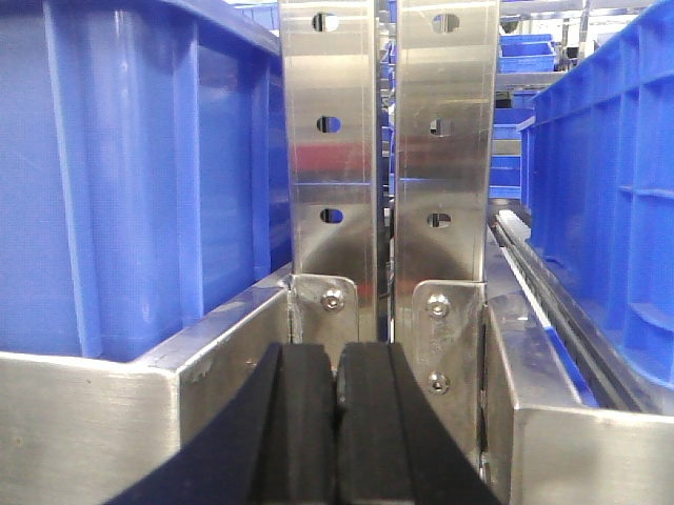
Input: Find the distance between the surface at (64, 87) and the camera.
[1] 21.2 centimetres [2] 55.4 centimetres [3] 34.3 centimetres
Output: [1]
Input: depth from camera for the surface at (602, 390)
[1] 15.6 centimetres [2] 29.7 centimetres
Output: [2]
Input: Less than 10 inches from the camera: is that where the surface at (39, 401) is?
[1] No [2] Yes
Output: [2]
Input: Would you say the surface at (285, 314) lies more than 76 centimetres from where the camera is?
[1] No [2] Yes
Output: [1]
